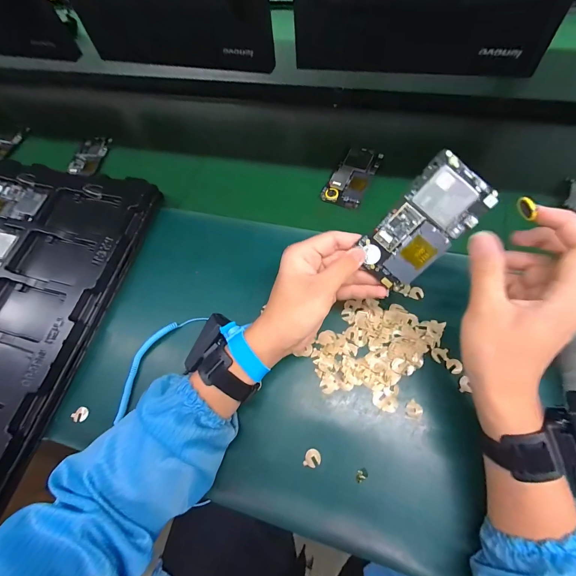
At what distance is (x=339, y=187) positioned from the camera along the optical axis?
1.557ft

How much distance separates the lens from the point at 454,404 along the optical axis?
12.82 inches

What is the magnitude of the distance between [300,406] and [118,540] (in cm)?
20.3

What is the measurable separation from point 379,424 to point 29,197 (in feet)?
2.108

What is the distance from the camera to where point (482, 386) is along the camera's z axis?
245mm

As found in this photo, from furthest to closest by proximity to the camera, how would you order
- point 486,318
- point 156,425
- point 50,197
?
point 50,197 > point 156,425 > point 486,318

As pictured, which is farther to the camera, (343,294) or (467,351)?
(343,294)

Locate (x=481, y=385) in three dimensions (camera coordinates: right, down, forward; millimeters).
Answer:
(164, 83, 246)

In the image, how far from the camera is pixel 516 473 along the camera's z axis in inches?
9.03

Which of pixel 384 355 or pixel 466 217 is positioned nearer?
pixel 466 217

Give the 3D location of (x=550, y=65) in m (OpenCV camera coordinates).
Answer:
(0.613, -0.519, 0.692)

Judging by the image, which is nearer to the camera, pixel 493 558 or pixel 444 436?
pixel 493 558

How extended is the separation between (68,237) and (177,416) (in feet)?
1.170

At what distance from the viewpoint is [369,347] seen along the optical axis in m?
0.361

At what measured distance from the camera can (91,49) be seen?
25.80 inches

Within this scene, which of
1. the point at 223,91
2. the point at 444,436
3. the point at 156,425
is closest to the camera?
the point at 156,425

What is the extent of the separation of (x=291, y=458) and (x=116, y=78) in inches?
35.95

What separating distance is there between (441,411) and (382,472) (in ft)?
0.307

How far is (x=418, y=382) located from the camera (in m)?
0.340

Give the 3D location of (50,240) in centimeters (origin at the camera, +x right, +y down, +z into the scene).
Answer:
(-37.1, -7.3, 46.6)

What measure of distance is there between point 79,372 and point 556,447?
0.523m

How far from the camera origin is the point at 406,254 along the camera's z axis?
0.287 meters

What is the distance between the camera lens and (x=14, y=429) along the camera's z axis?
341 mm
